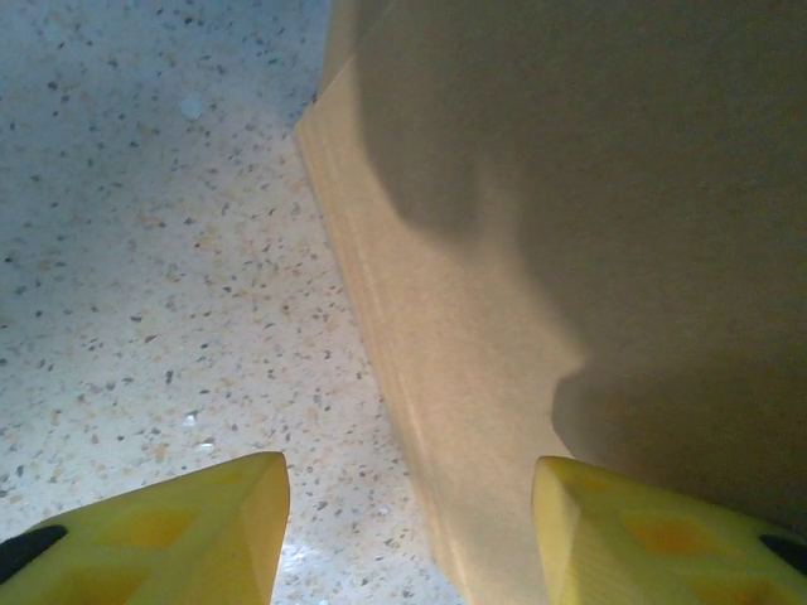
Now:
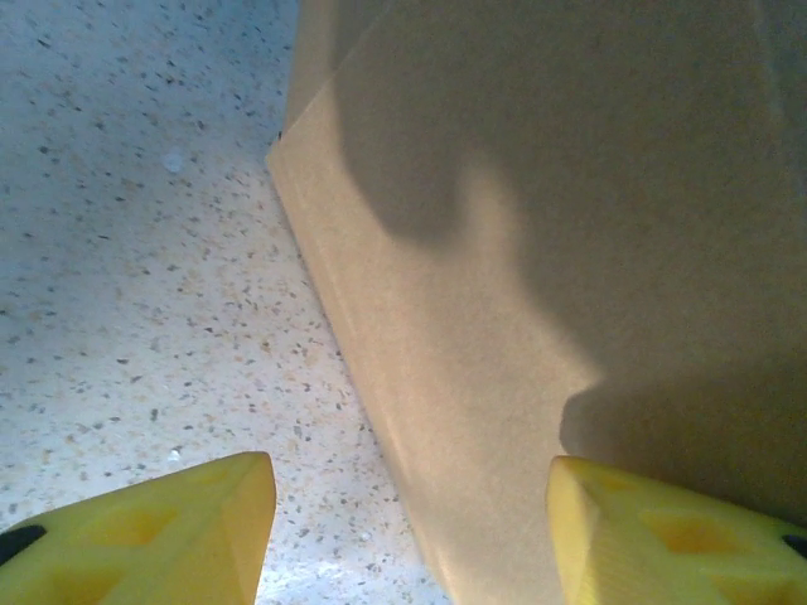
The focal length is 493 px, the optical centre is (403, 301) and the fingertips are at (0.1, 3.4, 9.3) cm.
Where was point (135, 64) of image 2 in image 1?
[151, 0]
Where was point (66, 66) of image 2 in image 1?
out of view
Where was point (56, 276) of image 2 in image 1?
[65, 224]
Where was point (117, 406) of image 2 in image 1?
[131, 366]
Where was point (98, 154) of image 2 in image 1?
[111, 94]
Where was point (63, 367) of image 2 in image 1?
[74, 322]
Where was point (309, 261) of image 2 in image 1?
[331, 224]
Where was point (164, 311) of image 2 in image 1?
[180, 268]
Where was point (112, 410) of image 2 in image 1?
[125, 370]
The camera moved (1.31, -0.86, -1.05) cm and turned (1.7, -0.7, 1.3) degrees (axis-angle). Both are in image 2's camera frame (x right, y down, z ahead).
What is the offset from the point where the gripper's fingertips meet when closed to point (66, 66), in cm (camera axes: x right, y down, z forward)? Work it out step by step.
Match in image 1: out of view, so can't triangulate
Estimated depth ≈ 16.9 cm
Right of the camera ≈ -11.7 cm
Down from the camera ≈ -8.2 cm
From the fingertips = (right, down, depth) - fingertips = (-11.7, -8.2, 16.9) - (0.1, 3.4, 9.3) = (-11.8, -11.6, 7.6) cm
Between the fingers? no
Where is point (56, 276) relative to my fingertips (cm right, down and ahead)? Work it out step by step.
Match in image 1: (65, 224)
Lens distortion: small
With the camera's turn undone = (65, 224) rotated by (-1.7, 0.7, -1.3) degrees = (74, 247)
Shift in y = 247 - 276 = -29 px
Pixels from centre = 247 - 301 = -54 px
Depth = (focal length × move down - pixels from centre × move ahead) / shift = (493 × (-0.86) - (-54) × (-1.05)) / (-29) = (-423.98 - 56.7) / (-29) = -480.68 / (-29) = 16.6 cm
Right of the camera ≈ -11.9 cm
Down from the camera ≈ -0.9 cm
From the fingertips = (right, down, depth) - fingertips = (-11.9, -0.9, 16.6) - (0.1, 3.4, 9.3) = (-12.0, -4.3, 7.3) cm
Between the fingers? no
